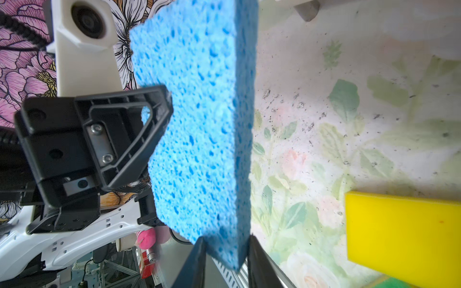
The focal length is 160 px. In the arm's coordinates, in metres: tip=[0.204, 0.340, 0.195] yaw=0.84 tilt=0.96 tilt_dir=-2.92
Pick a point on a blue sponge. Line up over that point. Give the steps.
Blue sponge: pixel (194, 46)
Spot straight below the gripper: (332, 195)
Gap right in the image ~ 0.015 m, after correcting for the viewing angle (in raw pixels, the point is left of the landing spot)
Gap up in the image ~ 0.089 m
Image right, in the arm's axes = (cos(yaw), sin(yaw)) = (cos(0.84), sin(0.84)) = (0.667, 0.745)
Image up, in the arm's axes = (-sin(yaw), cos(yaw)) = (-0.745, 0.667)
Move = gap right * image right + gap up * image up = 0.015 * (0.667, 0.745) + 0.089 * (-0.745, 0.667) = (-0.056, 0.071) m
Goal = tip + move = (0.204, 0.340) + (-0.056, 0.071) = (0.148, 0.411) m
Distance to move = sqrt((-0.056)**2 + 0.071**2) = 0.090 m
Lined up already (within 0.02 m)? 0.090 >= 0.02, so no
